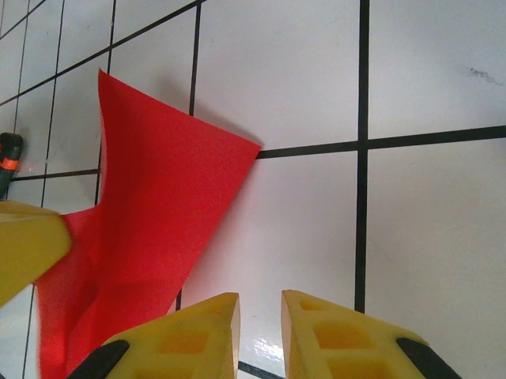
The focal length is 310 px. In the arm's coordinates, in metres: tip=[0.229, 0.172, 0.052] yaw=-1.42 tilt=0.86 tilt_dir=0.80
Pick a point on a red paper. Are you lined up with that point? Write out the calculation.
Red paper: at (176, 169)
Going straight down, the gripper lands at: (320, 291)
Offset right in the image ≈ -0.067 m
Offset up in the image ≈ 0.060 m
Image right, in the arm's axes = (cos(yaw), sin(yaw)) = (cos(-1.42), sin(-1.42)) = (0.150, -0.989)
Image up, in the arm's axes = (-sin(yaw), cos(yaw)) = (0.989, 0.150)
Move = offset right × image right + offset up × image up = -0.067 × (0.150, -0.989) + 0.060 × (0.989, 0.150) = (0.049, 0.075) m
Target = tip + move = (0.229, 0.172) + (0.049, 0.075) = (0.278, 0.247) m
Distance to move = √(0.049² + 0.075²) = 0.090 m
Lined up (within 0.02 m)? 0.090 ≥ 0.02, so no
